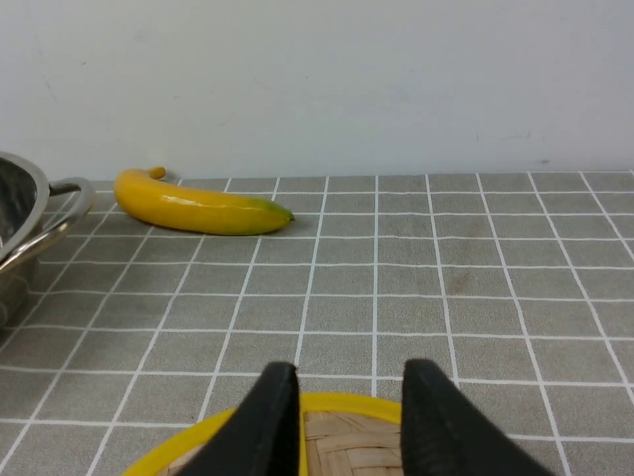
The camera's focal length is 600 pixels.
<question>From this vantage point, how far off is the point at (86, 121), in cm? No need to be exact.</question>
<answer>58 cm</answer>
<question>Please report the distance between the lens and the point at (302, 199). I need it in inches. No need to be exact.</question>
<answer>22 in</answer>
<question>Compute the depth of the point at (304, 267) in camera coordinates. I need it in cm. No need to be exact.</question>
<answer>46 cm</answer>
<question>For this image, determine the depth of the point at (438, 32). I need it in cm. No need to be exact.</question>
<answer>51 cm</answer>
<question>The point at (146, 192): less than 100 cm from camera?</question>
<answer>yes</answer>
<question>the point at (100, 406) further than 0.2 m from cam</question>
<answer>yes</answer>
